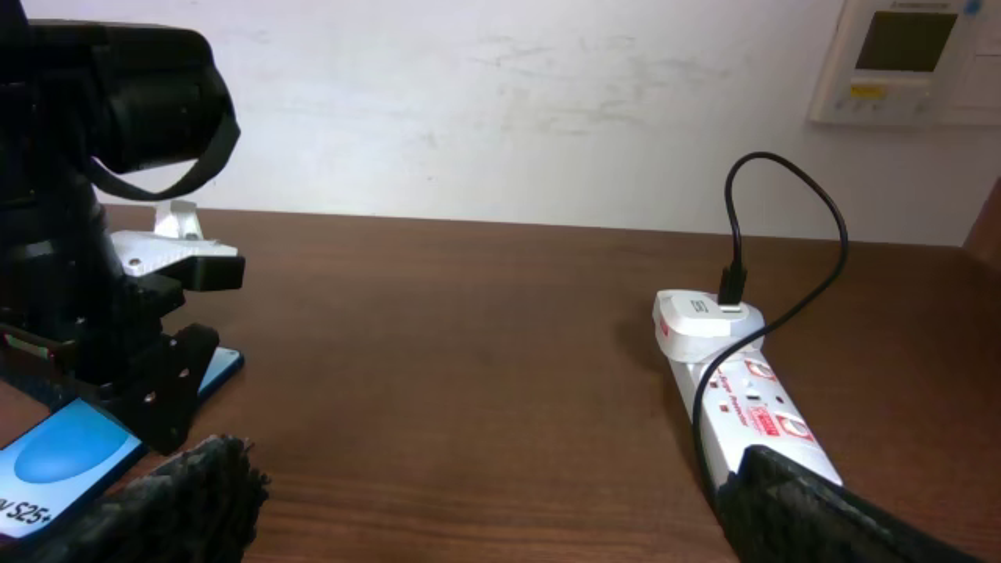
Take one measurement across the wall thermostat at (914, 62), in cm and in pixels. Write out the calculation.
True size ≈ 13.8 cm
Endpoints: (826, 62), (967, 62)
Apparent size = 967 - 826 = 141 px
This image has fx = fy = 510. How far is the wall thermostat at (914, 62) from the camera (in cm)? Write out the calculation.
Distance = focal length × true size / apparent size = 510 × 13.8 / 141 = 49.9 cm
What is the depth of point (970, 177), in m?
0.578
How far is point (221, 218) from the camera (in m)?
0.605
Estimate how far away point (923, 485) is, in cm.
30.4
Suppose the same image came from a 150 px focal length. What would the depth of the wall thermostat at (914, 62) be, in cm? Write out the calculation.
Distance = focal length × true size / apparent size = 150 × 13.8 / 141 = 14.7 cm
